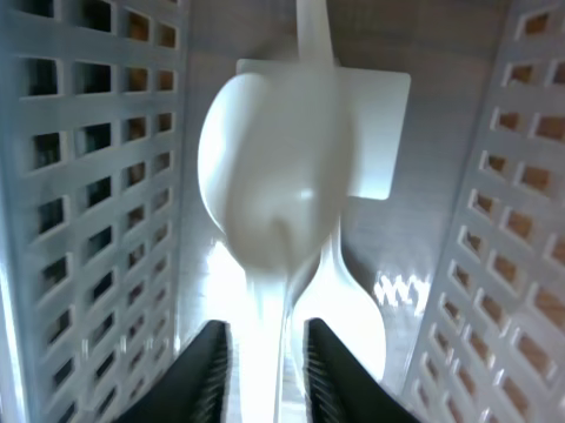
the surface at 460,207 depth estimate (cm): 14.2
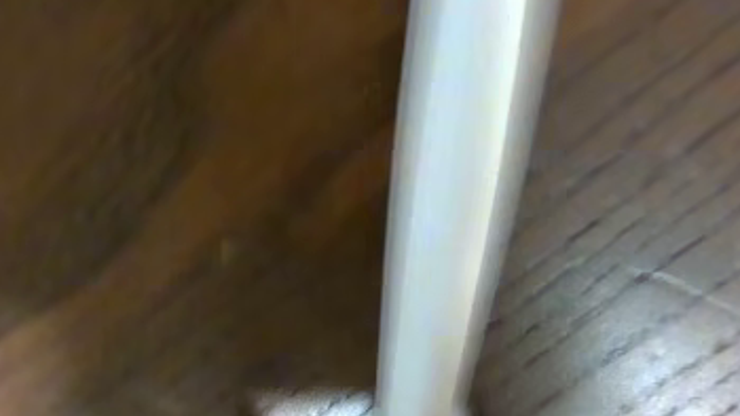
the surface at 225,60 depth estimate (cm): 7.4
